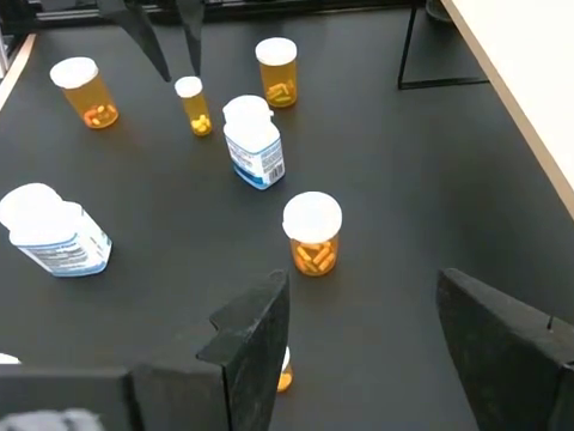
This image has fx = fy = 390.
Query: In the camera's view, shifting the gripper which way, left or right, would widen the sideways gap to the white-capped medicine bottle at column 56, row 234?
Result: Right
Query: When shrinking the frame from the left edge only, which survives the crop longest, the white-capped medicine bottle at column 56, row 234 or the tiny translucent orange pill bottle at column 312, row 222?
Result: The tiny translucent orange pill bottle
